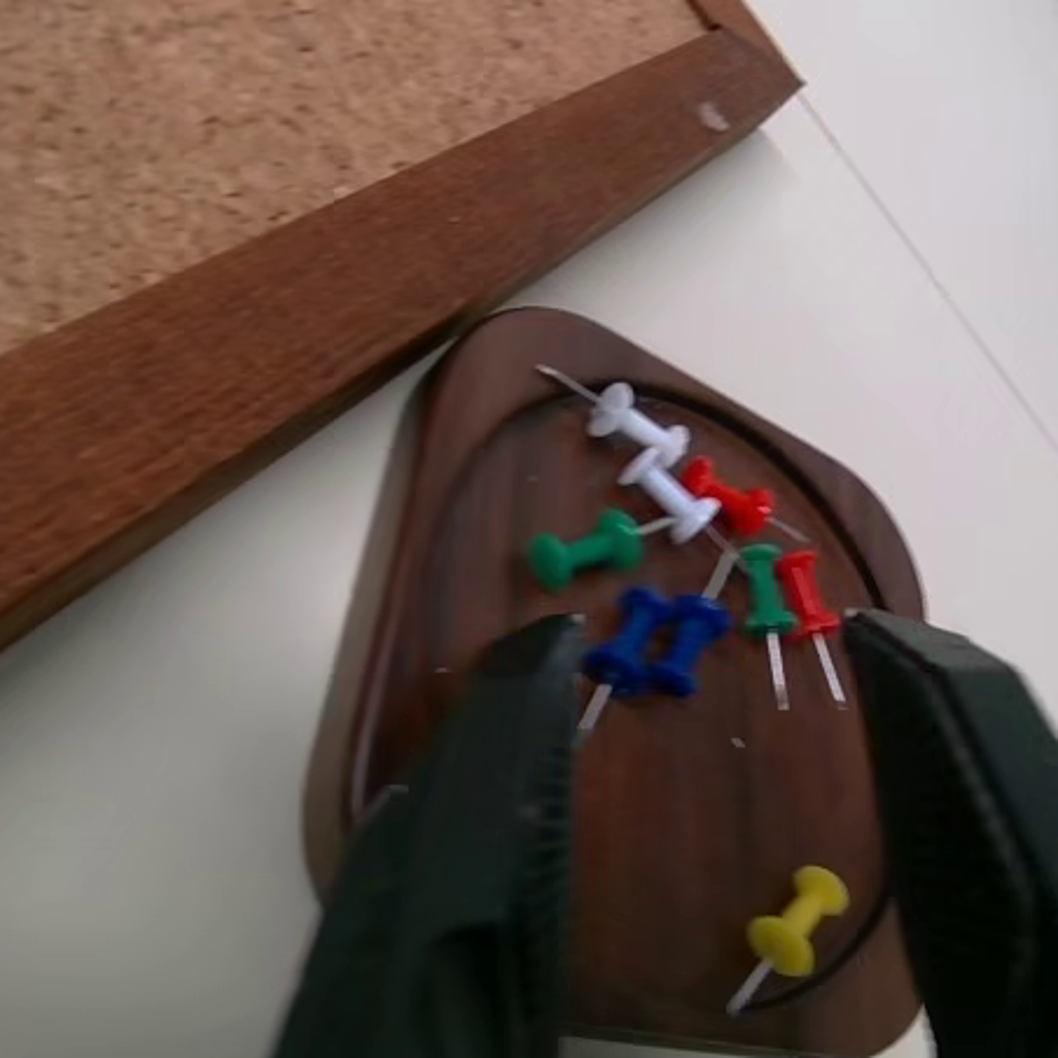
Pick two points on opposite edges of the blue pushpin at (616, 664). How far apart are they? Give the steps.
Actual size: about 2.0 cm
Edge pixels: (597, 720), (643, 590)
Size in pixels = sqrt((643 - 597)^2 + (720 - 590)^2) = 138 px
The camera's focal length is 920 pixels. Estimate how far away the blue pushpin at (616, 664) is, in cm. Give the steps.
Distance = focal length * actual size / size in pixels = 920 * 2.0 / 138 = 13.3 cm
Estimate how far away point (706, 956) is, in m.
0.12
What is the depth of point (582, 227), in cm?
14.0
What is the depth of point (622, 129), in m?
0.15
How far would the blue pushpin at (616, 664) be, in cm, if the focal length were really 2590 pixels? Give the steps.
Distance = focal length * actual size / size in pixels = 2590 * 2.0 / 138 = 37.5 cm
